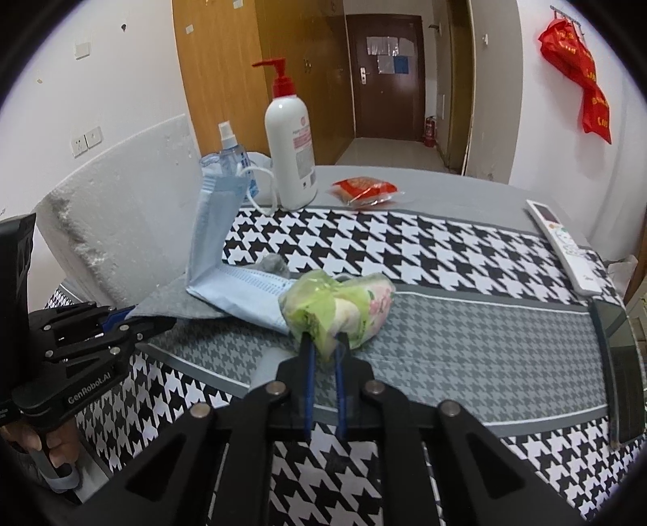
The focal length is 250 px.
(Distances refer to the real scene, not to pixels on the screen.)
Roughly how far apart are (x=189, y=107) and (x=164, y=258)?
158.5 cm

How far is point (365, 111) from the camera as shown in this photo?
117.75 inches

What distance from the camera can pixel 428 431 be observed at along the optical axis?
6.3 cm

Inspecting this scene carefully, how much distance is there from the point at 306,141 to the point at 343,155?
2721 millimetres

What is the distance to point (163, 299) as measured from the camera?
0.161m

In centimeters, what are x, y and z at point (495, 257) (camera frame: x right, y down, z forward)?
(18.4, -2.0, 21.9)

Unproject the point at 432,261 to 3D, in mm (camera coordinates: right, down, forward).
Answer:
(105, -13, 223)

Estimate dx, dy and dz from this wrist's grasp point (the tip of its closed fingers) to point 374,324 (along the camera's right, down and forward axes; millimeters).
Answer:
(30, -6, 20)

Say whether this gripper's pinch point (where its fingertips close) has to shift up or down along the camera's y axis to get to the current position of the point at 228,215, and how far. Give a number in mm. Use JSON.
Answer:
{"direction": "up", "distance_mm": 81}

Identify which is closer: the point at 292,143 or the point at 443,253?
the point at 443,253

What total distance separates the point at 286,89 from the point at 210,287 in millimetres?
233

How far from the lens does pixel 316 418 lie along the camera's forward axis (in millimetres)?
136

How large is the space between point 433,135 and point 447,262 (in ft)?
11.400

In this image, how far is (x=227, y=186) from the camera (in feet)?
0.506

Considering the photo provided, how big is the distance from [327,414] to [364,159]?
2.826 meters

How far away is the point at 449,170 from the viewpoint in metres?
2.233

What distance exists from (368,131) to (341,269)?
12.193ft

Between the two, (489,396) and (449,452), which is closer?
(449,452)

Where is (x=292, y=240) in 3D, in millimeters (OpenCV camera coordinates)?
(-34, -38, 268)

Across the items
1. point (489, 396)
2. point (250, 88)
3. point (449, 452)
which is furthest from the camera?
point (250, 88)

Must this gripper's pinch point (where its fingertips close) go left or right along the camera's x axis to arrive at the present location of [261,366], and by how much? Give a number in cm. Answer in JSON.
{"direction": "left", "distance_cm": 4.4}

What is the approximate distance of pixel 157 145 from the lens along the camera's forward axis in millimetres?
173

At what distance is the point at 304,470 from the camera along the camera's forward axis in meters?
0.111

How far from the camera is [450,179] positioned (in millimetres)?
360

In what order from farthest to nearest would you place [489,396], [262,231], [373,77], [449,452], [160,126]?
1. [373,77]
2. [262,231]
3. [160,126]
4. [489,396]
5. [449,452]

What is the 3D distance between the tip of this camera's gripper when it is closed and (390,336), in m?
0.065

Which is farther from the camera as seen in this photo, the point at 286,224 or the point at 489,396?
the point at 286,224
